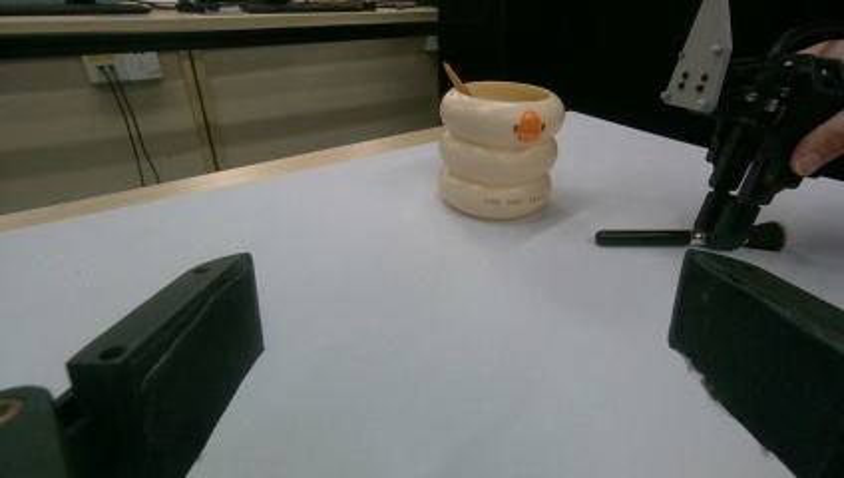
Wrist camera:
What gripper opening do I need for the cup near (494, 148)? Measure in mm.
Best guess: 96 mm.
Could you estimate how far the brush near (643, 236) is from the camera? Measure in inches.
Maybe 13.4 in.
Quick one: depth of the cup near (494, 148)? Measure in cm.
I'd say 34.0 cm.
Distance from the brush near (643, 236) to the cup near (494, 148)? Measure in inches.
5.4 in
